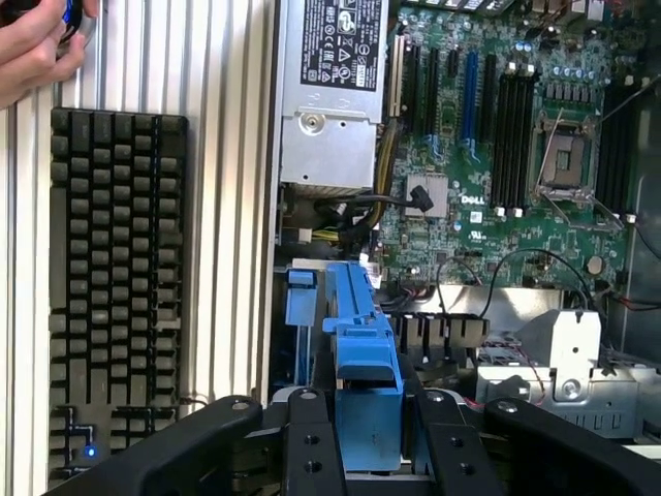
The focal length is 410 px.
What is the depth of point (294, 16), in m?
0.259
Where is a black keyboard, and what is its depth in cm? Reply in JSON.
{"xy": [118, 165], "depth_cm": 38.1}
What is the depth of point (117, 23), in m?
0.402
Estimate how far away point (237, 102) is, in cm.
42.1
